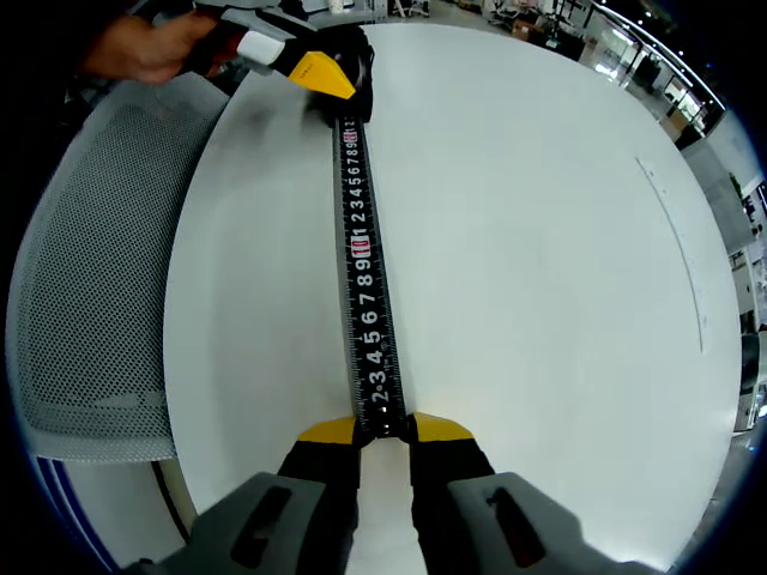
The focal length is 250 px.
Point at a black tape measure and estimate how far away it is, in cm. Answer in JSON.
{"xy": [381, 416], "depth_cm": 10.5}
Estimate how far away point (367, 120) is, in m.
0.178
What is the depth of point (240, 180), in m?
0.170
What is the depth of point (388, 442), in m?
0.121
